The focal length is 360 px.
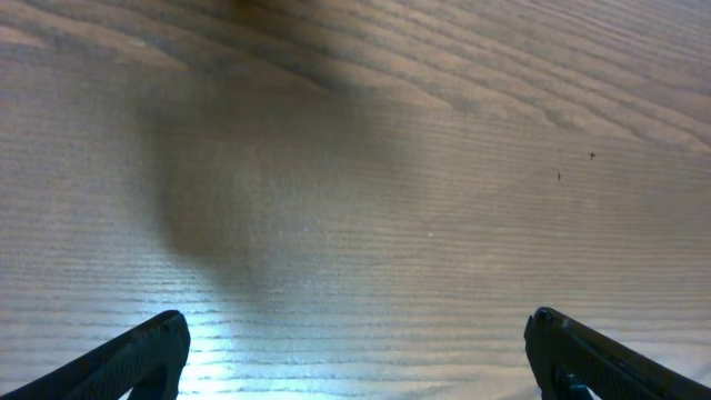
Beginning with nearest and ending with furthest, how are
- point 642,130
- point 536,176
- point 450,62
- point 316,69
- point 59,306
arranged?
point 59,306 < point 316,69 < point 450,62 < point 536,176 < point 642,130

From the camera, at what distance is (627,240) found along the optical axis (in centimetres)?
29.2

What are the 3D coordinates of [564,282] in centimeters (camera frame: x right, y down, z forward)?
(15.5, 6.1, 26.9)

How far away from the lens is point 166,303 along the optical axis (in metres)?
0.183

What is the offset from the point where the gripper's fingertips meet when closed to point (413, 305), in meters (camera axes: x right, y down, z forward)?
(0.036, 0.032, 0.133)

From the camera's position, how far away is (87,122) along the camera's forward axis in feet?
0.571

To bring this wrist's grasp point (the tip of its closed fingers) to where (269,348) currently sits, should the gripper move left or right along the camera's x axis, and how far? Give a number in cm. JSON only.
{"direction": "left", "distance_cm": 4.8}

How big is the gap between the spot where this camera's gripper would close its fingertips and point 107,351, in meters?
0.054

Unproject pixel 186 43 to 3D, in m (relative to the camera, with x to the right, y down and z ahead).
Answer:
(-0.091, -0.083, 0.189)

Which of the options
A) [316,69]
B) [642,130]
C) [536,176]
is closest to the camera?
[316,69]

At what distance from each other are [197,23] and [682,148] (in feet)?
1.301

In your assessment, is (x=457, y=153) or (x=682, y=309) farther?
(x=682, y=309)

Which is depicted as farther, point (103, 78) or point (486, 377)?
point (486, 377)

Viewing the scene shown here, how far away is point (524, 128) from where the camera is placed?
260 mm

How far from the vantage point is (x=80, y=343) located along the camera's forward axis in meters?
0.171

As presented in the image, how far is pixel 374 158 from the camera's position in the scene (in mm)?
222

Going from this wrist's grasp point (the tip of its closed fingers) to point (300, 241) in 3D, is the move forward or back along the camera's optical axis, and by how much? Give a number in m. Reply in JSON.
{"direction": "forward", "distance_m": 0.111}

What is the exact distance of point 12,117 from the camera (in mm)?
165

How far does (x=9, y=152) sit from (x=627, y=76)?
0.413 m

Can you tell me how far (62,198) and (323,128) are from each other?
134mm

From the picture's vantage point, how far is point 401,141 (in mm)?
228

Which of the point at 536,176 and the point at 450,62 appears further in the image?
the point at 536,176

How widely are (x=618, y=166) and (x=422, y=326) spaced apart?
21.0cm

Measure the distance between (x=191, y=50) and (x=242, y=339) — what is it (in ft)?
0.515

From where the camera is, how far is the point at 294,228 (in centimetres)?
20.5

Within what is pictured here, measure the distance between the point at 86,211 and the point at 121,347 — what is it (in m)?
0.135

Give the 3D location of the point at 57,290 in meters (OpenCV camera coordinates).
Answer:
(-0.142, 0.042, 0.169)
